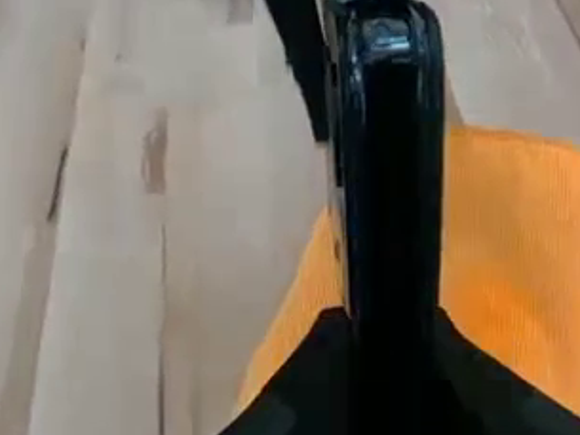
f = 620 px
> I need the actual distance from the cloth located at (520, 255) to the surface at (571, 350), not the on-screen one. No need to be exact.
4 cm
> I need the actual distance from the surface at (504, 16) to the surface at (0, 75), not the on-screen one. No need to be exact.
25 cm
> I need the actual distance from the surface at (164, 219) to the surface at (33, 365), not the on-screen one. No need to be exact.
7 cm
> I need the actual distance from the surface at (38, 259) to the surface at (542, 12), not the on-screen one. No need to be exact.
27 cm
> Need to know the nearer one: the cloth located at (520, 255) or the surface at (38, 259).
The cloth located at (520, 255)
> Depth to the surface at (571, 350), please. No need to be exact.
19 cm
